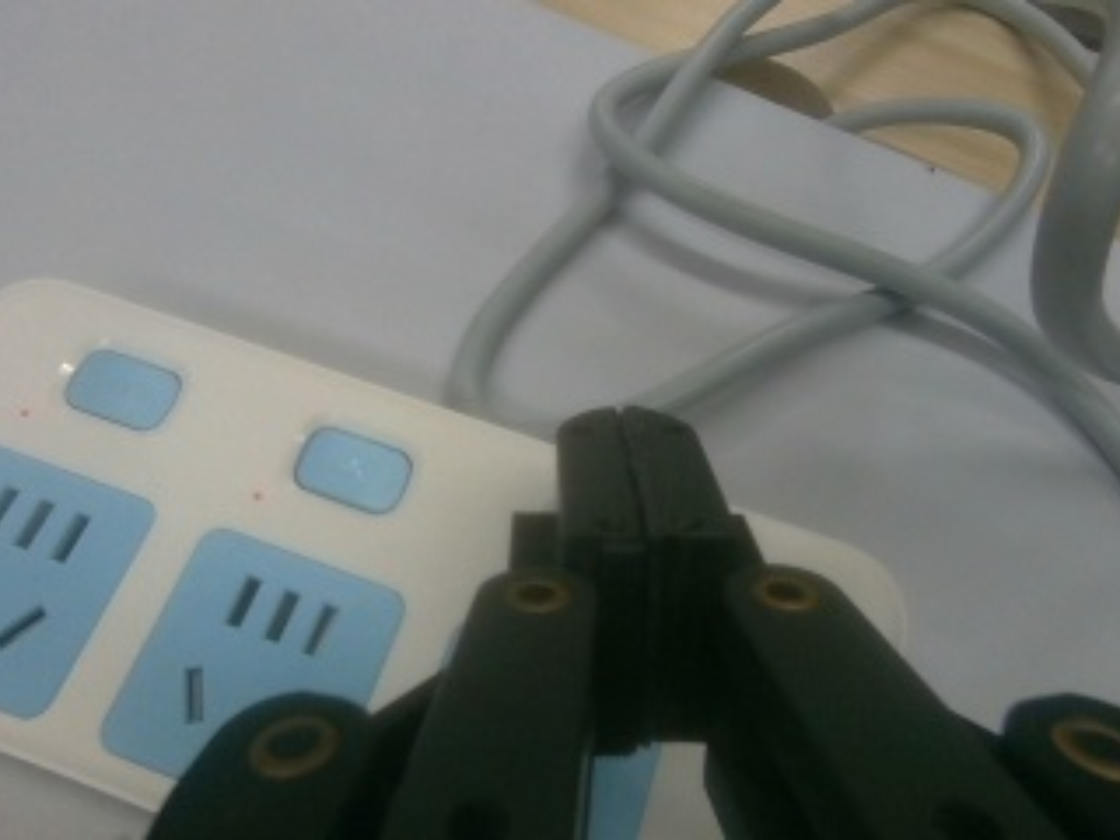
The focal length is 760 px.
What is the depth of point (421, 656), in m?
0.11
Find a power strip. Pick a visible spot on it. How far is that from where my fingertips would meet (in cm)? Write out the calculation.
Where the fingertips would meet: at (612, 464), depth ≈ 11.2 cm
Power strip: at (152, 530), depth ≈ 11.8 cm
Ahead = object depth − fingertip depth = 11.8 − 11.2 = 0.6 cm
Right of the fingertips ≈ -7.1 cm
Down from the fingertips ≈ 1.1 cm
Distance = √(ahead² + right² + down²) = √(0.6² + (-7.1)² + 1.1²) = 7.2 cm
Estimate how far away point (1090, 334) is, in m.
0.10
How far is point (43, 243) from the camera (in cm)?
17.1
